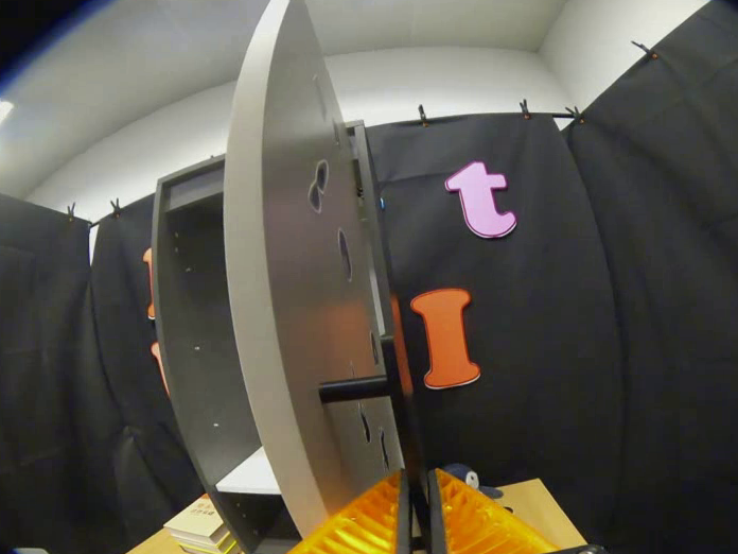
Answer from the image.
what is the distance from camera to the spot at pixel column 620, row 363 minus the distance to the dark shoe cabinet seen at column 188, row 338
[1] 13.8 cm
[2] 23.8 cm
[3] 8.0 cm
2
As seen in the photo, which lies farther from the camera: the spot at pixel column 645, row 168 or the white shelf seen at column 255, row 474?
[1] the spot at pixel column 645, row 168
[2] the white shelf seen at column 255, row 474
1
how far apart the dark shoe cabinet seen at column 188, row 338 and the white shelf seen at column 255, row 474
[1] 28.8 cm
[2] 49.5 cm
1
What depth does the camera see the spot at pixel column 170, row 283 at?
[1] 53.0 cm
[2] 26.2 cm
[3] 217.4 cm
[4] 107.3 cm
1
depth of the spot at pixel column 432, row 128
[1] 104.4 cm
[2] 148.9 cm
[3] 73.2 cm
1
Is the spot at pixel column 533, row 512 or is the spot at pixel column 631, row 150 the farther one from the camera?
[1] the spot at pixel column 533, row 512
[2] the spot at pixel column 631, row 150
2
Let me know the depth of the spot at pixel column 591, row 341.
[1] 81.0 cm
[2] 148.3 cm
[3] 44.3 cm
1
